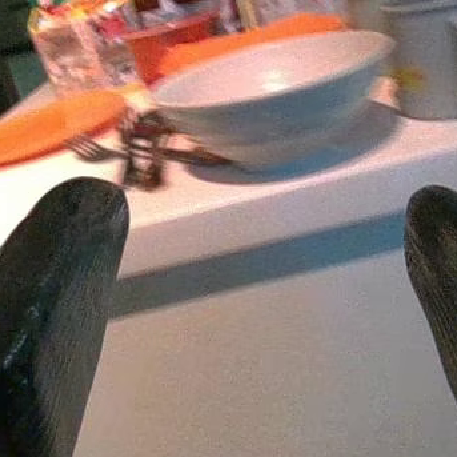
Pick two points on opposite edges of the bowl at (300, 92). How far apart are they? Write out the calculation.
Physical size ≈ 12.1 cm
Edges: (188, 133), (379, 64)
Size in pixels = √((379 − 188)² + (133 − 64)²) = 203 px
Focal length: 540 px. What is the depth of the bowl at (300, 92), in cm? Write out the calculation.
Depth = focal length × physical size / size in pixels = 540 × 12.1 / 203 = 32.2 cm
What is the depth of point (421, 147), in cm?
33.7
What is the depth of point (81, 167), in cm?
47.6
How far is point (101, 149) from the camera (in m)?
0.495
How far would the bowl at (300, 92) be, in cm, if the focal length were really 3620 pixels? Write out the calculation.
Depth = focal length × physical size / size in pixels = 3620 × 12.1 / 203 = 215.8 cm
